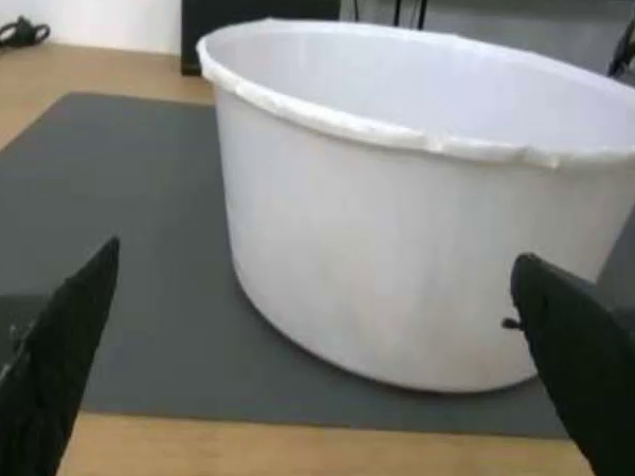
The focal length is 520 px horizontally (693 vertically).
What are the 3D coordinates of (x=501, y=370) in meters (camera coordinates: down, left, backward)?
(0.045, -0.081, -0.234)

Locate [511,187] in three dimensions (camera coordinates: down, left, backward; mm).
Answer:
(-13, -69, -191)

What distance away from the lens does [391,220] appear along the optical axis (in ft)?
0.64

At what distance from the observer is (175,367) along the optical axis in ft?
0.75

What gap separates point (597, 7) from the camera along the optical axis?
3.09 metres

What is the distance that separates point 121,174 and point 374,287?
0.26 meters

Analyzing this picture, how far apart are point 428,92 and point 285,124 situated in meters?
0.19

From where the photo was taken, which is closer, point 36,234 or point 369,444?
point 369,444

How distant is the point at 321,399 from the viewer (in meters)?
0.23

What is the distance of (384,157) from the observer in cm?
18.5

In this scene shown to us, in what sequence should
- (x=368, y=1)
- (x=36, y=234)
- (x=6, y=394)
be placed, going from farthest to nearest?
(x=368, y=1), (x=36, y=234), (x=6, y=394)

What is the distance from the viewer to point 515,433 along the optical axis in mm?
227

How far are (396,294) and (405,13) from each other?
8.826 feet

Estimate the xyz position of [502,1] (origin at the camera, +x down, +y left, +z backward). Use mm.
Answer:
(-987, -1022, -3002)

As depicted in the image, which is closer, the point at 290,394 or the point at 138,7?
the point at 290,394

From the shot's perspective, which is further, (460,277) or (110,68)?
(110,68)

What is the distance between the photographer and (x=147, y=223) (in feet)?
1.09

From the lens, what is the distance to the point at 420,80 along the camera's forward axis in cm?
36.1

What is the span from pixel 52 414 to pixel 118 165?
33.6cm

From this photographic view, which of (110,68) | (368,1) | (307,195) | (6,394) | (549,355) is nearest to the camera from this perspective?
(6,394)

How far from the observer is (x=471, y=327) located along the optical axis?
0.22 m

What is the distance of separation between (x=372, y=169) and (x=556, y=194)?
6.8 cm

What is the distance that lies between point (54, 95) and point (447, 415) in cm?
48.4
